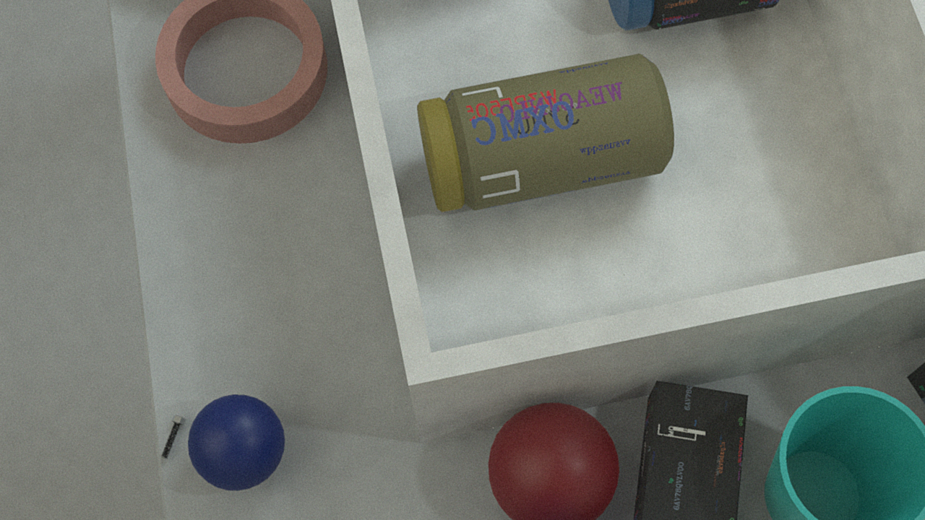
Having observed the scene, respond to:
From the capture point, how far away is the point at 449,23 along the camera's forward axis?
2.480 ft

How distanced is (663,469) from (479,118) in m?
0.207

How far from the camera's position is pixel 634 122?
65.9 centimetres

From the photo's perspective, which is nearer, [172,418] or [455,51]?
[172,418]

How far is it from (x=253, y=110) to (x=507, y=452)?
0.255m

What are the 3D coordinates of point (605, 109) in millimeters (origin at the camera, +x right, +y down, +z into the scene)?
(76, -81, 658)

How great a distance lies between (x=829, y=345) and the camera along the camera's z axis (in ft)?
2.144

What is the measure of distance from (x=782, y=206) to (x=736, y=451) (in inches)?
6.33

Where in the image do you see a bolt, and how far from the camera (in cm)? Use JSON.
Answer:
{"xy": [173, 434], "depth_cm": 66.5}

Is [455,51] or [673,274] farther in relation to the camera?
[455,51]

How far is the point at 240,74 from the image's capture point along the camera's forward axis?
74.9 centimetres

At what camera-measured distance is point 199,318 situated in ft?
2.275

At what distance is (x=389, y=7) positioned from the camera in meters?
0.761

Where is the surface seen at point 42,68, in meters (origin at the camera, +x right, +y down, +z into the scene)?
(-0.501, -0.229, 1.466)

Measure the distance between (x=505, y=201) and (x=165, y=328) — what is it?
0.670ft

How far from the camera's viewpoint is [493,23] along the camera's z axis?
29.75 inches

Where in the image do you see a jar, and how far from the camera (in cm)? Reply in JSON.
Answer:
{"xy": [547, 133], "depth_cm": 65.6}

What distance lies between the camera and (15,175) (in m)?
1.417

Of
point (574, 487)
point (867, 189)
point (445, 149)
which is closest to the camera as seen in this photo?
point (574, 487)
